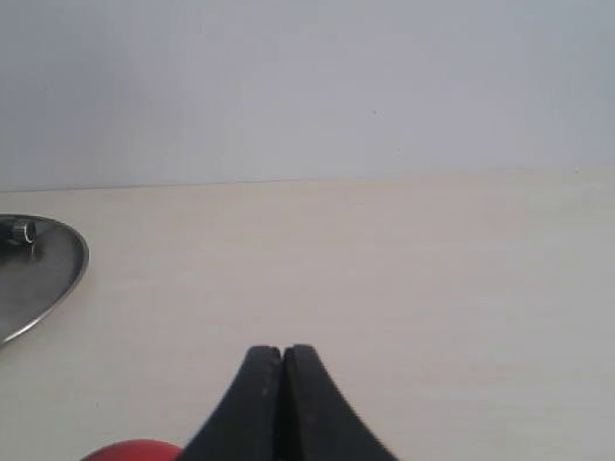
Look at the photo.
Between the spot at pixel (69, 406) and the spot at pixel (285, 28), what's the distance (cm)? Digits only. 41.2
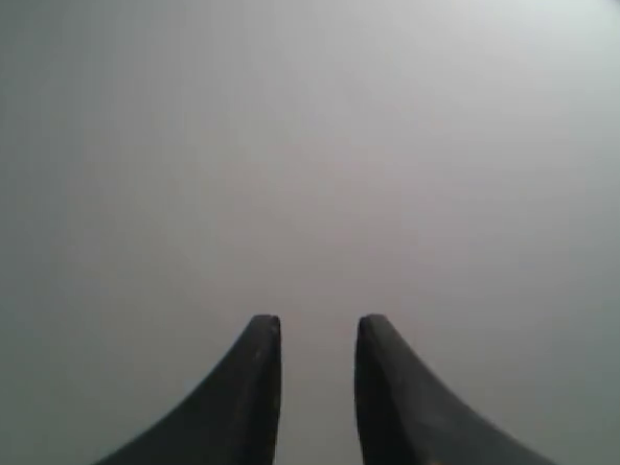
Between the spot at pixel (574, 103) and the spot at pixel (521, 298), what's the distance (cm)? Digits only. 25.8
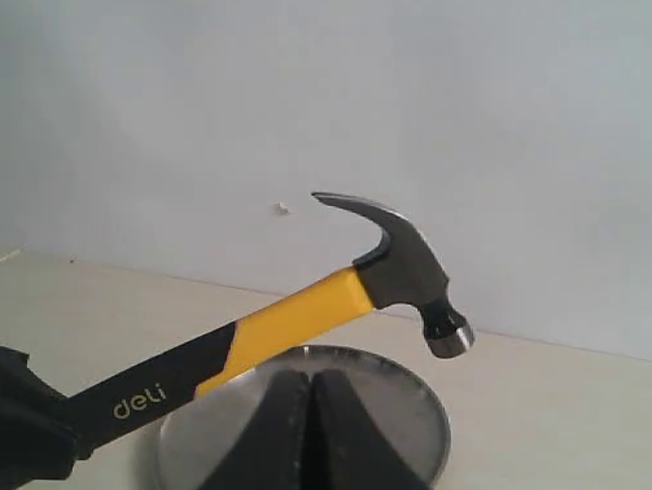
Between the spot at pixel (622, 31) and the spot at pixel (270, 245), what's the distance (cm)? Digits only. 43.9
